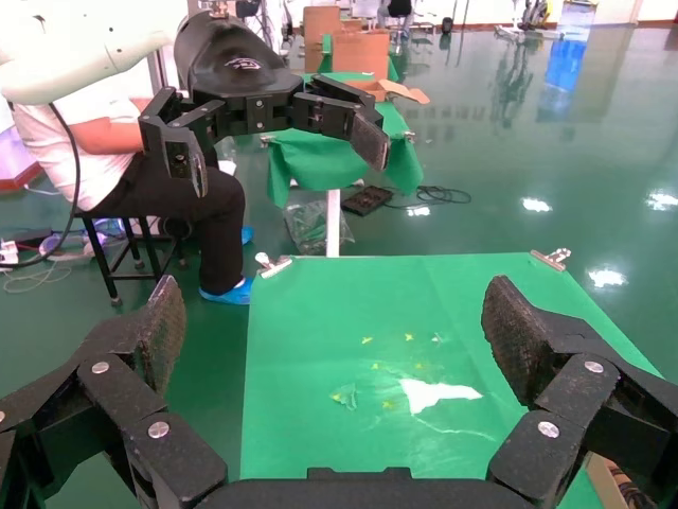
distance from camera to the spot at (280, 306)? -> 0.782 metres.
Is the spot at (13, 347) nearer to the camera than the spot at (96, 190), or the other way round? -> The spot at (96, 190).
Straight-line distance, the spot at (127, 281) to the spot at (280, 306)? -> 1.325 metres.
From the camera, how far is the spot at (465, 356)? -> 0.700 metres.
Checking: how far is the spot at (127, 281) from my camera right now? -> 1.853 metres.
